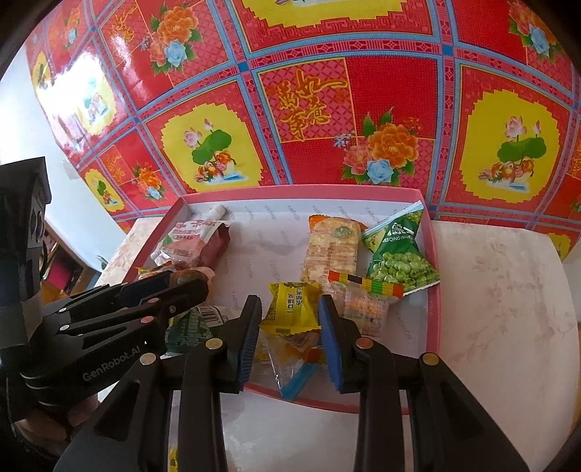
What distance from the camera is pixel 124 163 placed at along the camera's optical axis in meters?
0.238

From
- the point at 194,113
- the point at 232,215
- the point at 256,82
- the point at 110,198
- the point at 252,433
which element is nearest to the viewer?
the point at 252,433

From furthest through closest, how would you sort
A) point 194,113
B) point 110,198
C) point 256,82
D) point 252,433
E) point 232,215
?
point 110,198, point 232,215, point 194,113, point 256,82, point 252,433

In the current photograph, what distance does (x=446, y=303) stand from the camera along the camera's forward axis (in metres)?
0.134

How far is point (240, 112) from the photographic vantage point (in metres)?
0.162

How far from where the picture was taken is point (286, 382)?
0.348 ft

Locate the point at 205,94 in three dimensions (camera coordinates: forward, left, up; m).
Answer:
(0.151, 0.074, 0.130)

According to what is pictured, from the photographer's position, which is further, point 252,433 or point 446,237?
point 446,237

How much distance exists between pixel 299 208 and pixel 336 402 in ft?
0.590

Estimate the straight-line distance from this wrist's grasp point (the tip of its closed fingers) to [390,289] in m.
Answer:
0.062

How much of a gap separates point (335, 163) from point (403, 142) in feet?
0.204

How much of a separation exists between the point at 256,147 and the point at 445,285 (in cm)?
20.0

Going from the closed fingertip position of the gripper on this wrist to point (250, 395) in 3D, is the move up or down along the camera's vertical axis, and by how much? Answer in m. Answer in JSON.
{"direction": "down", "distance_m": 0.070}

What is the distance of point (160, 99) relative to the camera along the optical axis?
0.157 meters

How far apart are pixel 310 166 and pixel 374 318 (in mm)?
139

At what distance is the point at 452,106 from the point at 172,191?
0.322 meters

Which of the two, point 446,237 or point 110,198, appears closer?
point 446,237

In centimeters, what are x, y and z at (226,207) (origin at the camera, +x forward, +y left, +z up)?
(25.8, 7.8, 4.4)

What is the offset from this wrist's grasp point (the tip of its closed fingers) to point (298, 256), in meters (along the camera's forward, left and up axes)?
(0.066, -0.005, 0.026)

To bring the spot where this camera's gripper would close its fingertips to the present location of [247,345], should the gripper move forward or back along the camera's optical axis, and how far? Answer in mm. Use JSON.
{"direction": "back", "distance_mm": 47}

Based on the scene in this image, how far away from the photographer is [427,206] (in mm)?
185

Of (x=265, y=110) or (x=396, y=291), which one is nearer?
(x=396, y=291)

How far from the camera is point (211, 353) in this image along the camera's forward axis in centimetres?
7.1

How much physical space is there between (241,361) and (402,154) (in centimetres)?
17.9

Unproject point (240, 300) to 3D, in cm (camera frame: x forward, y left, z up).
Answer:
(18.1, 4.3, -4.7)

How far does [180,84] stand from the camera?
0.144 meters

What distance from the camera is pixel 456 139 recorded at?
12.3 cm
